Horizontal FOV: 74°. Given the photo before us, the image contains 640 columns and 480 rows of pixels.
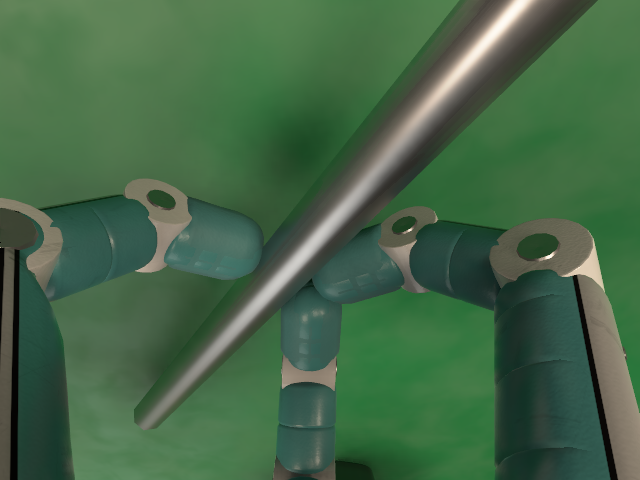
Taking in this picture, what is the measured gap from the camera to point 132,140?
0.146 metres

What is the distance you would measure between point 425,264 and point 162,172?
10.3cm

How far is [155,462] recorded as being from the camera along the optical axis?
10.56 inches

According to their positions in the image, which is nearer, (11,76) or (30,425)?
(30,425)

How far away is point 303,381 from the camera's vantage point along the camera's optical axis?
128 mm

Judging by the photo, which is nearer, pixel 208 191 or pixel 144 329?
pixel 208 191

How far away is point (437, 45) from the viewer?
6.8 centimetres

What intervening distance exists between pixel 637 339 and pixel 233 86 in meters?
0.234

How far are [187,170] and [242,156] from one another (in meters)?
0.021

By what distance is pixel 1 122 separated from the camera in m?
0.140

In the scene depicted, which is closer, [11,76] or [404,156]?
[404,156]

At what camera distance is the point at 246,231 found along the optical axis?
0.107m

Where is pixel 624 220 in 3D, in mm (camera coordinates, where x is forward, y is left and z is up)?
(176, -126, 8)

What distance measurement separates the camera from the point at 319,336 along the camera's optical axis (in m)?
0.121

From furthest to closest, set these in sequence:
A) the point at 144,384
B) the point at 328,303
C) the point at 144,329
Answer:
the point at 144,384
the point at 144,329
the point at 328,303

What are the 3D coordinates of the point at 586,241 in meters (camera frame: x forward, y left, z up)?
(0.074, -0.047, 0.000)

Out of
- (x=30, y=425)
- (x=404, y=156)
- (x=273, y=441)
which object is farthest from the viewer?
(x=273, y=441)

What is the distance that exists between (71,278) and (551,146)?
156 millimetres

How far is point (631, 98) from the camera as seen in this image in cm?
14.6

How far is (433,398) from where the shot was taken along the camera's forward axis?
0.797 ft

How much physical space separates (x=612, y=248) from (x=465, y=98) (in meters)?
0.158

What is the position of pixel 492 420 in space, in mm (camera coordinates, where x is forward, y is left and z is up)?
(260, -105, -110)

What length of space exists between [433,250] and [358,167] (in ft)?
0.089
